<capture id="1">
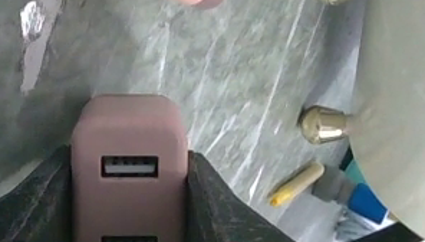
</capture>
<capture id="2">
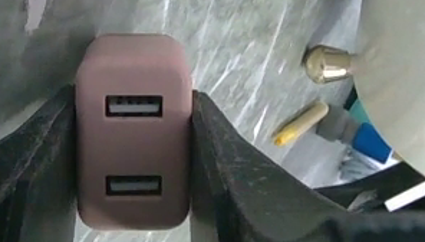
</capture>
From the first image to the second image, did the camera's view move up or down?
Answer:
Down
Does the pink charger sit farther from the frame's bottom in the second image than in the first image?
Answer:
Yes
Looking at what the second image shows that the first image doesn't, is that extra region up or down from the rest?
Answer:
Down
